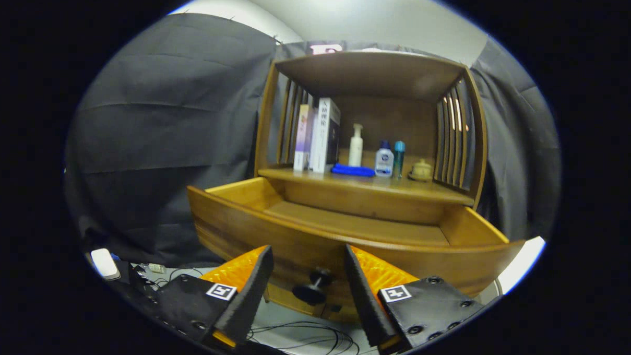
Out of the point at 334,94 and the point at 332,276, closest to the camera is the point at 332,276.
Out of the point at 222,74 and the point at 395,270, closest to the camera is the point at 395,270.
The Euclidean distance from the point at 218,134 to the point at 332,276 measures ninety-nine centimetres.
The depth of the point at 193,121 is seventy-one centimetres.
